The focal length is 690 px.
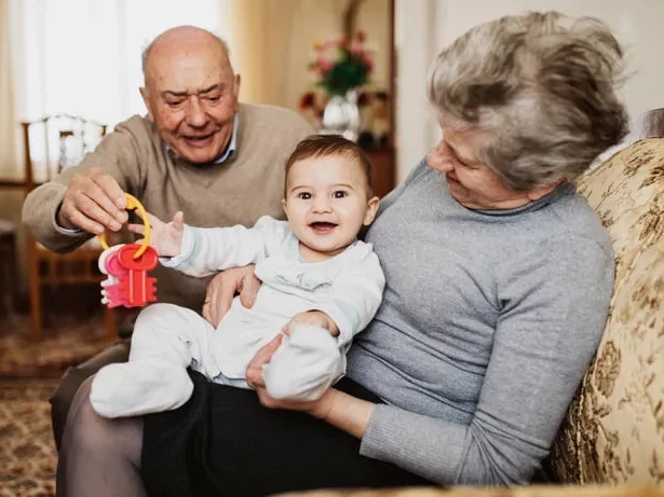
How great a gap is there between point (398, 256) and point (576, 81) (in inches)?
16.9

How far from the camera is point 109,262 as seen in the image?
1219 mm

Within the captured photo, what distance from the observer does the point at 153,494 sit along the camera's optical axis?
1.14 m

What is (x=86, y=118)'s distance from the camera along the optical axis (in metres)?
4.97

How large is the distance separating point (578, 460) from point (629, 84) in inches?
40.6

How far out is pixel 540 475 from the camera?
125cm

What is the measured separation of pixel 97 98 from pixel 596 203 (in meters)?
4.37

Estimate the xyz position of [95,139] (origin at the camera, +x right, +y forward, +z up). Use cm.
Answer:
(-154, 441, 71)

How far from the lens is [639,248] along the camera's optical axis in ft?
3.58

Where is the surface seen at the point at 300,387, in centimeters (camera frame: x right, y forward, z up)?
(-5, 104, -21)

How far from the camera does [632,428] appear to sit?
0.92m

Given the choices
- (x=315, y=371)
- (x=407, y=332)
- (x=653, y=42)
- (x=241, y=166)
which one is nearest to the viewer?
(x=315, y=371)

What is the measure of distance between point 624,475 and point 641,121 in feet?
2.58

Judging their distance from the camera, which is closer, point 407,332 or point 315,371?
point 315,371

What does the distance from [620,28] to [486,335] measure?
38.8 inches

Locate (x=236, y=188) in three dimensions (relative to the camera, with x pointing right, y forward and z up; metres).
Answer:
(-0.26, 1.85, 0.16)

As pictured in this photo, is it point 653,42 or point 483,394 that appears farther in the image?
point 653,42

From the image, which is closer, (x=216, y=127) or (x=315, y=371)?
(x=315, y=371)

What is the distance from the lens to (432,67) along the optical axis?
116 cm

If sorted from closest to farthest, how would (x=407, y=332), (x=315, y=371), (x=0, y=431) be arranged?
(x=315, y=371) < (x=407, y=332) < (x=0, y=431)

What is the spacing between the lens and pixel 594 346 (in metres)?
1.06

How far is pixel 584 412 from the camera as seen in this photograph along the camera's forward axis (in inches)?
41.9

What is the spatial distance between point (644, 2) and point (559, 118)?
766 mm
